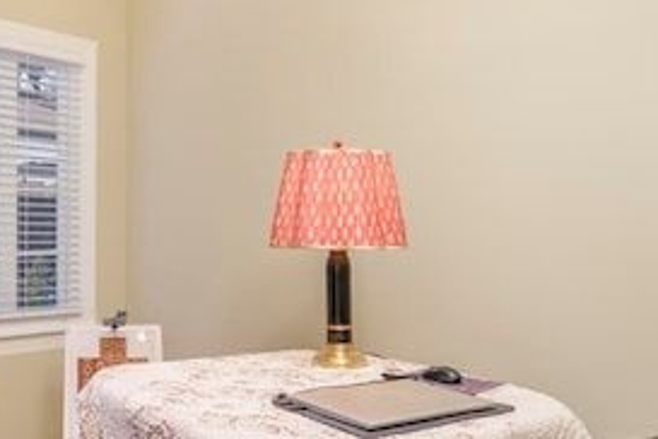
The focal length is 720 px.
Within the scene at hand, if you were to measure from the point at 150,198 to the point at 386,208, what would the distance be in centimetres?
201

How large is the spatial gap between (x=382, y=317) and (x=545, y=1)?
4.05ft

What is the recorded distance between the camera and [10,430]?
325 centimetres

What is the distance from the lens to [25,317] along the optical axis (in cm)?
337

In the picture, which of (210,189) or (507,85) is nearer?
(507,85)

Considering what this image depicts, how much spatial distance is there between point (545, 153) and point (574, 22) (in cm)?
42

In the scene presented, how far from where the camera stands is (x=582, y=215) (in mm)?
2567

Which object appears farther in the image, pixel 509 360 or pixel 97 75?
pixel 97 75

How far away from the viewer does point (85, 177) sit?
3.68 metres

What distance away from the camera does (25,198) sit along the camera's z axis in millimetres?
3424

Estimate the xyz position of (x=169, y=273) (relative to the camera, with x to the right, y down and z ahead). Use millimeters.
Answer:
(-829, 282, 3669)

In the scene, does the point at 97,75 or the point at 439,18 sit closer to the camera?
the point at 439,18

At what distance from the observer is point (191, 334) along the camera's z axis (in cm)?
358

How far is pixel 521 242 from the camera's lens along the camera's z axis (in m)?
2.67

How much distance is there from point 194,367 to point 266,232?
1.44 m

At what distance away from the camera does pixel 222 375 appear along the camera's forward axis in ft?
6.14

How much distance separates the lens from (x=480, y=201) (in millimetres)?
2756

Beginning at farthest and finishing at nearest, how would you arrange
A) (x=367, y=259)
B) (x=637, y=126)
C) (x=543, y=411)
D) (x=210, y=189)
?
(x=210, y=189)
(x=367, y=259)
(x=637, y=126)
(x=543, y=411)

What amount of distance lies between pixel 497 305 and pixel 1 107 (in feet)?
7.79

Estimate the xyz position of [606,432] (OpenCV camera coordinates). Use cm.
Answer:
(84, 68, 251)

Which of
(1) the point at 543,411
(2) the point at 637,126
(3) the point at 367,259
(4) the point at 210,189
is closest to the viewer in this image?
(1) the point at 543,411

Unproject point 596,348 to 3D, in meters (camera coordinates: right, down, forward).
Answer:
(0.81, 0.42, 2.53)

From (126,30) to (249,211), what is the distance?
4.45 feet
